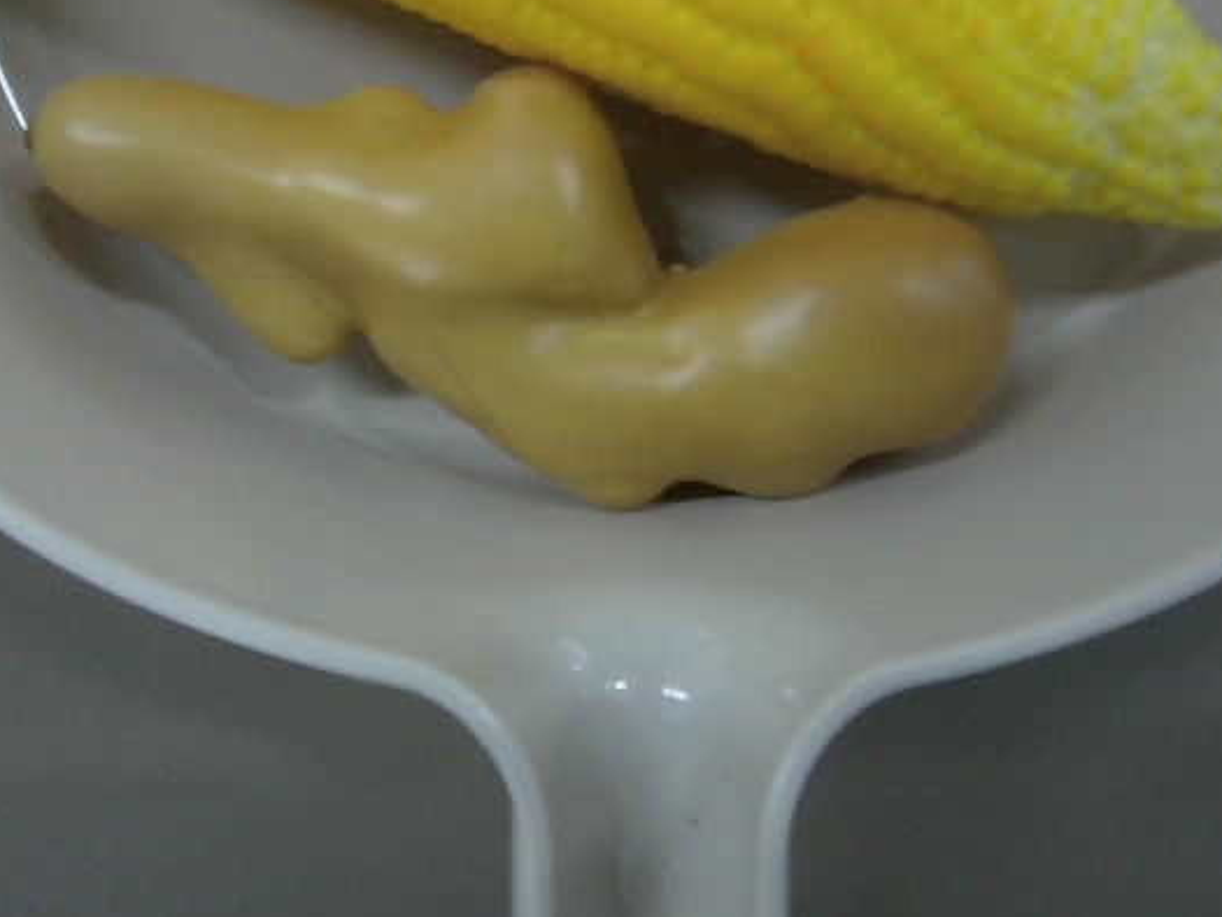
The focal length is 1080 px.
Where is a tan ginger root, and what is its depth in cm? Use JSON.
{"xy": [473, 233], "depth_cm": 13.5}
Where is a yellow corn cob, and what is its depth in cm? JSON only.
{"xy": [1002, 59], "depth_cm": 12.9}
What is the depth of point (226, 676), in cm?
18.4
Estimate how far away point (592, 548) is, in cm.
14.1
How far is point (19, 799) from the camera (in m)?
0.185
